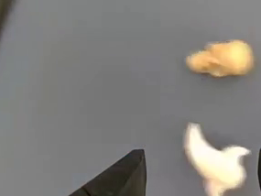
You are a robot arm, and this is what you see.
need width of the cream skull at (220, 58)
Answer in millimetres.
14 mm

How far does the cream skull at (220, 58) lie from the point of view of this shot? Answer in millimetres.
118 mm

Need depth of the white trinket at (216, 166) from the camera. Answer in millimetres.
131 mm

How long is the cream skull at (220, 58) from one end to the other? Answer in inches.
1.1 in

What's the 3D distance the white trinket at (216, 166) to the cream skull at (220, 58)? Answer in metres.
0.047 m

